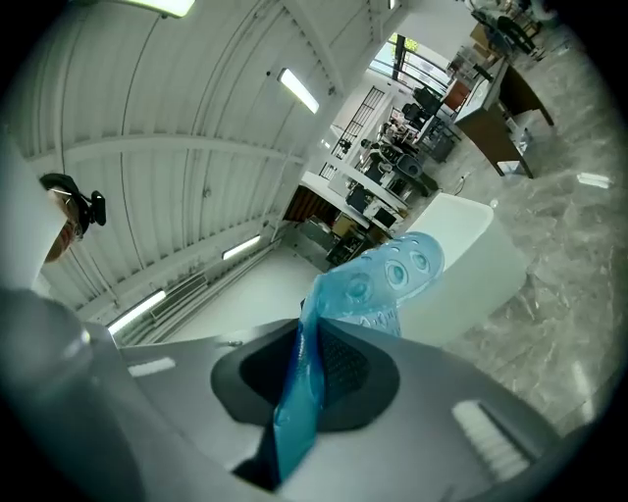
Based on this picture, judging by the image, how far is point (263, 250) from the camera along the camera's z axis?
4786 mm

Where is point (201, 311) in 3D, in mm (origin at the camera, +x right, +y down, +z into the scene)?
(-2670, 1547, 2956)

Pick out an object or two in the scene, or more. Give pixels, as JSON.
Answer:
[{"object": "mat", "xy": [343, 314]}]

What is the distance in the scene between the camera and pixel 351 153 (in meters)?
7.32

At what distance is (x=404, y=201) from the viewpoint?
3.01m

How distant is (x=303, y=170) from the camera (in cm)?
363.9

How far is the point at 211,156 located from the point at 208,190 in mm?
538

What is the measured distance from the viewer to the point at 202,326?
9.087 ft

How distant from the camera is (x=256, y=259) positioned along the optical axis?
462.8cm

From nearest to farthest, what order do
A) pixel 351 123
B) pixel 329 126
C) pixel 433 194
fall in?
pixel 433 194, pixel 329 126, pixel 351 123

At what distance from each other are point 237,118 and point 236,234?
228.7 cm

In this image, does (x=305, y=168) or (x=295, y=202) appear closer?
(x=305, y=168)

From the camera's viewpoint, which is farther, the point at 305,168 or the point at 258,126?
the point at 305,168

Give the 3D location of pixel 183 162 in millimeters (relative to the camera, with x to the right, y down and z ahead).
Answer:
(-1483, -988, 1245)

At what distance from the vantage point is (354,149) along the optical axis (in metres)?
7.15

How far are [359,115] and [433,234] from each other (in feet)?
29.15

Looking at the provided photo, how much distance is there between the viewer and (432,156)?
2503 millimetres

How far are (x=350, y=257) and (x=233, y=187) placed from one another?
3236 mm
